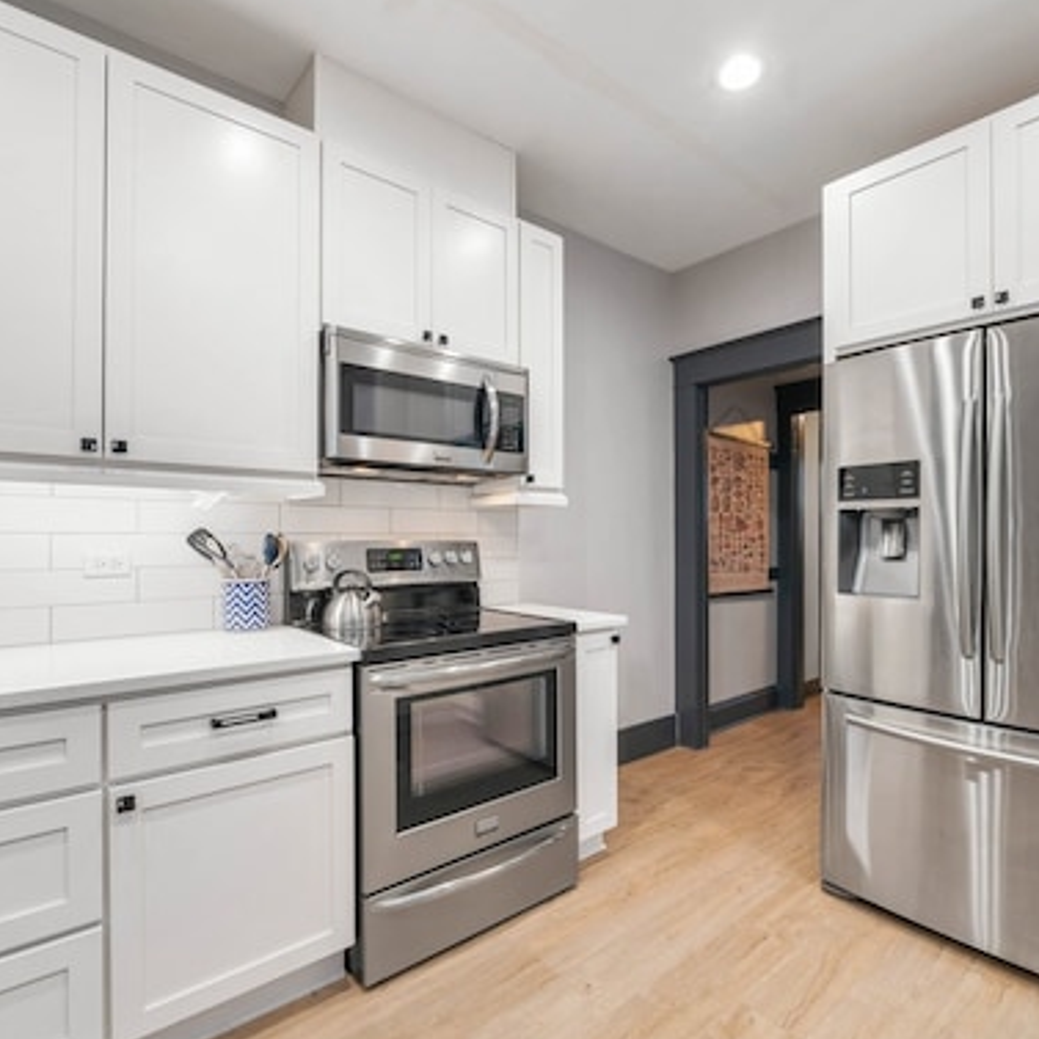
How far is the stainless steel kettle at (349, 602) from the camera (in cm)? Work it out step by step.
Opposite edges: (352, 569), (352, 633)
Real span ~ 21.3 cm
Apparent span = 633 - 569 = 64 px
Focal length ~ 630 px
Distance = focal length * real span / apparent span = 630 * 21.3 / 64 = 209.7 cm
